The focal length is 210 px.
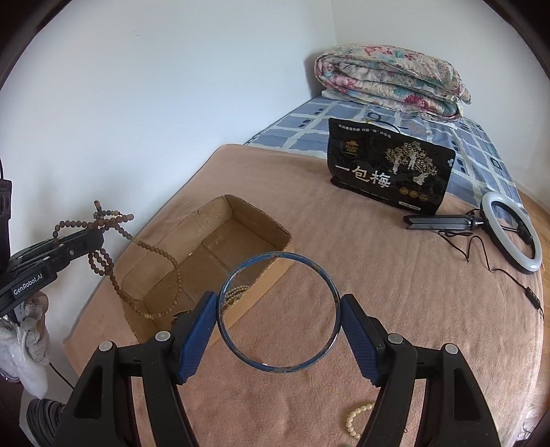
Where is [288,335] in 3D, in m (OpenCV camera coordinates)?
(0.015, 0.129, 0.263)

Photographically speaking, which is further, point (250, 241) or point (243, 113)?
point (243, 113)

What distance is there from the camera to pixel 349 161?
0.361 m

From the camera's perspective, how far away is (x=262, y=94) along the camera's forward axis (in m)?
0.626

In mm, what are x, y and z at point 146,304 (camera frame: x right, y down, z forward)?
(-230, 115, 311)

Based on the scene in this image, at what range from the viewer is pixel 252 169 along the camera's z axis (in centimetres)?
50.1

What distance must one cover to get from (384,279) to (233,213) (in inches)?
11.35

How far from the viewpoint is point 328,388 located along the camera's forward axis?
8.25 inches

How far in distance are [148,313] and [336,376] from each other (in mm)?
311

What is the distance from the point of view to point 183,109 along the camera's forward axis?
1.380ft

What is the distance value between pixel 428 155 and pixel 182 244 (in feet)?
1.469

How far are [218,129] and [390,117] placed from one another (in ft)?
2.259

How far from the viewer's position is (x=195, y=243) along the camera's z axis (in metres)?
0.365

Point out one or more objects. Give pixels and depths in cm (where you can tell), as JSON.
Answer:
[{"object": "big blue bangle", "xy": [323, 274]}, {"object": "black snack bag", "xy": [389, 169], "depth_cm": 32.4}, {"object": "folded floral quilt", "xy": [391, 80], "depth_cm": 62.9}, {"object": "ring light", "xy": [513, 233]}]

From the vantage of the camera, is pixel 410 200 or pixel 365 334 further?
pixel 410 200

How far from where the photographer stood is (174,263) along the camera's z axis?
332 mm

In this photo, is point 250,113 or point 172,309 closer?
point 172,309

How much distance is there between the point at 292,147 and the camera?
1.869 feet
